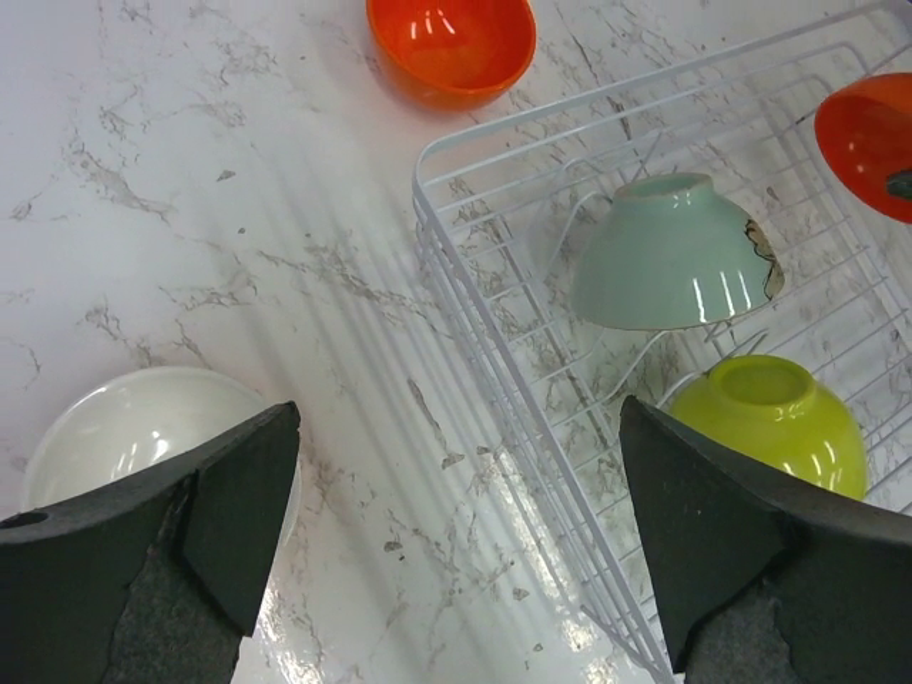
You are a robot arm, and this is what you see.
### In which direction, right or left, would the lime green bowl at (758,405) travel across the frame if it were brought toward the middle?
left

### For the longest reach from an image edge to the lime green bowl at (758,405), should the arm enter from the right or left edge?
left

